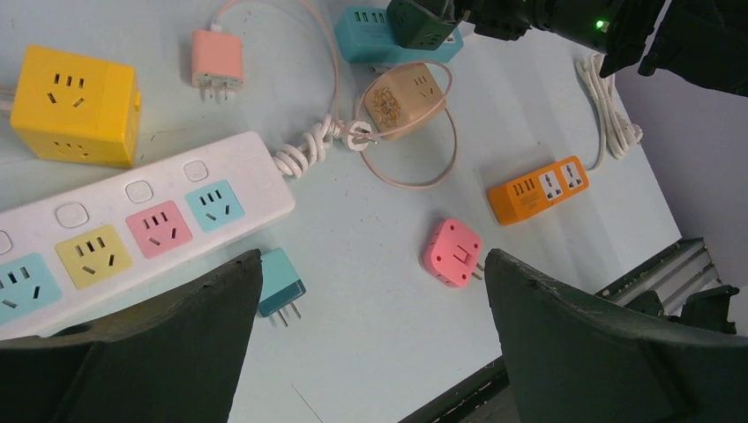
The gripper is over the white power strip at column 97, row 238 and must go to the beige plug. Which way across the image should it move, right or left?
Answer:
Right
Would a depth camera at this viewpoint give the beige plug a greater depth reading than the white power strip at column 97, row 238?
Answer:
Yes
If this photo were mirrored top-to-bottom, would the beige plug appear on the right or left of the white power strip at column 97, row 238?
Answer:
Right
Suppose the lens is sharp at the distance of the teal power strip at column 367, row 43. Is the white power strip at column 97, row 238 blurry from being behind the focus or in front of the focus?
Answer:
In front of the focus
